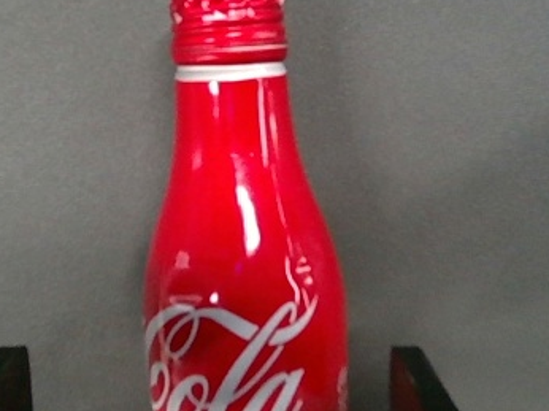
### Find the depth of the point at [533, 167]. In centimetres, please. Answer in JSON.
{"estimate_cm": 17.9}

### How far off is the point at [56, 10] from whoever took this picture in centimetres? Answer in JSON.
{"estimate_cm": 16.3}

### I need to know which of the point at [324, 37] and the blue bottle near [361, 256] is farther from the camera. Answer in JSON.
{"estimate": null}

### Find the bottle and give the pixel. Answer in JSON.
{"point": [241, 291]}

